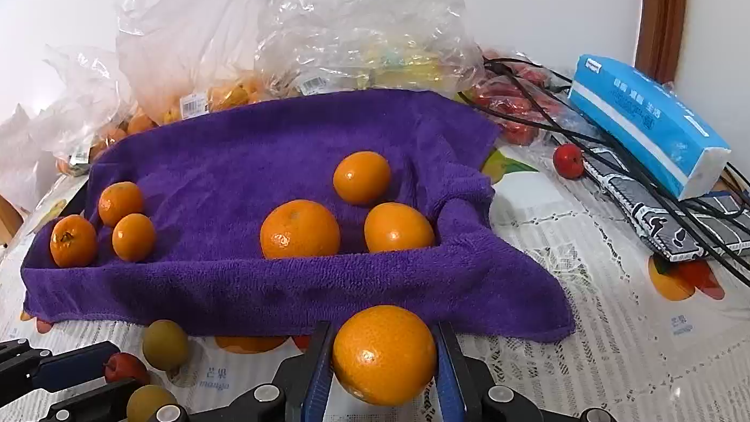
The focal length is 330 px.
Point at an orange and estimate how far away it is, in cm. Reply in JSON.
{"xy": [384, 355], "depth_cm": 9.7}
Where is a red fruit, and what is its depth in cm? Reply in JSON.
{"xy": [567, 156], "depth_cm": 21.9}
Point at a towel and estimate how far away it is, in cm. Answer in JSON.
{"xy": [211, 175], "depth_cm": 25.1}
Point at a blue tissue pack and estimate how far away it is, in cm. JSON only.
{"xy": [626, 90], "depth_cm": 19.9}
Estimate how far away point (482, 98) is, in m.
0.268
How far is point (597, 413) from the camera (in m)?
0.064
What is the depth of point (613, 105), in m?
0.219
